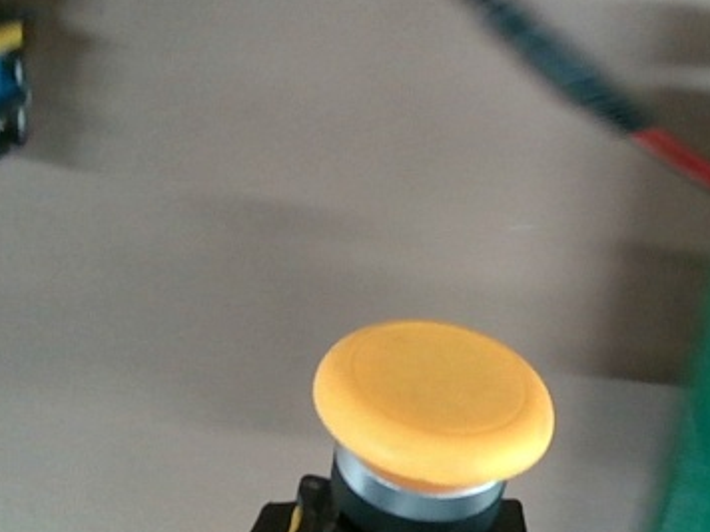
* **object width the yellow button @ 437,403:** 3.8 centimetres
